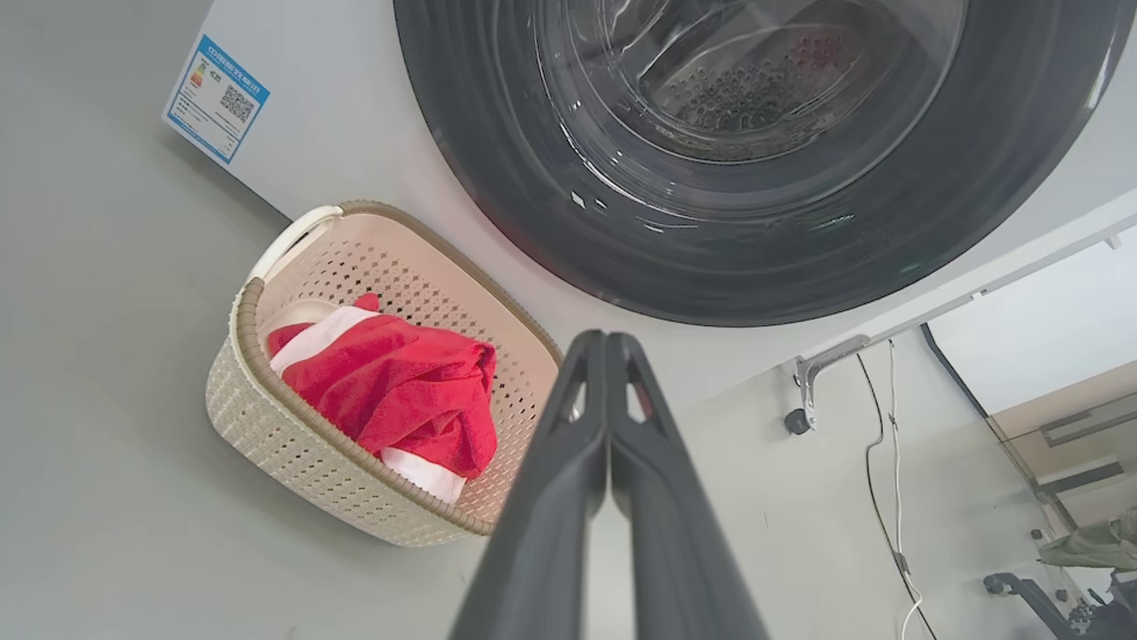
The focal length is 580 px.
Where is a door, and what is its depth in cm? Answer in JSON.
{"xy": [1038, 132], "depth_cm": 35.5}
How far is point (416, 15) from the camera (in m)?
0.387
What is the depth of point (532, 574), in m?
0.061
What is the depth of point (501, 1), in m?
0.390
